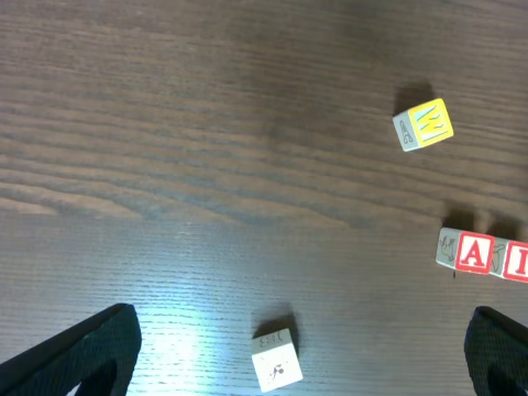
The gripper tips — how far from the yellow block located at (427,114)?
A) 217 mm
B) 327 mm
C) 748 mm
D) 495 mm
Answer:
A
